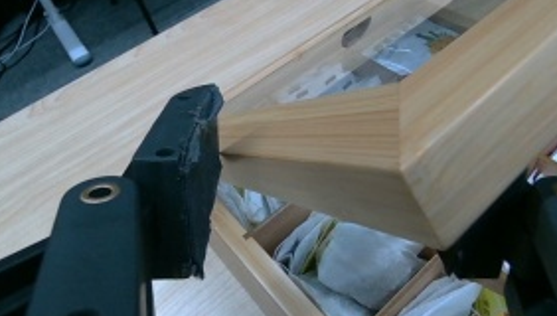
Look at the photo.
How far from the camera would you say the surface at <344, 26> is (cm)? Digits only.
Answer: 30.5
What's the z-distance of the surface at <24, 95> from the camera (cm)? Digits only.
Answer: 156.7
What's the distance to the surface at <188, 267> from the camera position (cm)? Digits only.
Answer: 8.6
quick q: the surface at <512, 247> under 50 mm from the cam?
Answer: No.
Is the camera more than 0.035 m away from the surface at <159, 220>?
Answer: Yes.
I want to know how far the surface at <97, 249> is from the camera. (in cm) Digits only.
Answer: 6.3
